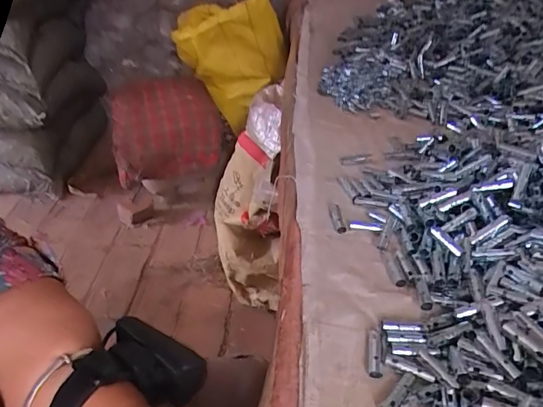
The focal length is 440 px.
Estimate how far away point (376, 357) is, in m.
0.36
